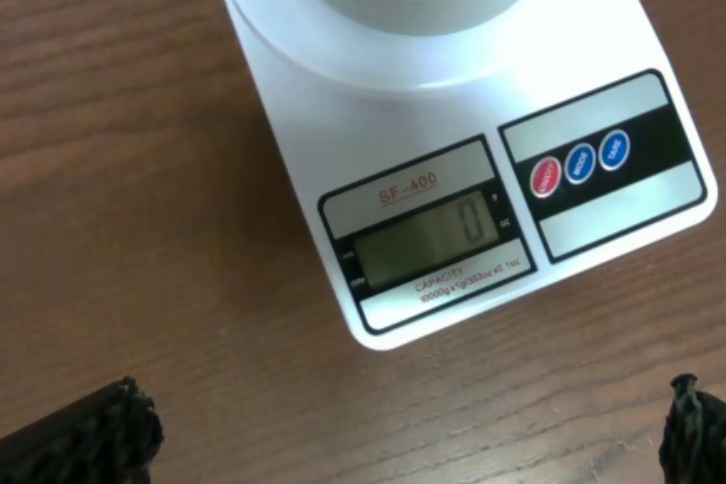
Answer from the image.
Are my fingertips within 6 cm of the scale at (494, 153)?
no
how far forward along the approach axis is the display relative to the finger tips
(Unit: cm) Answer in a sentence.
The approach-axis offset between the TCP and the display is 11 cm.
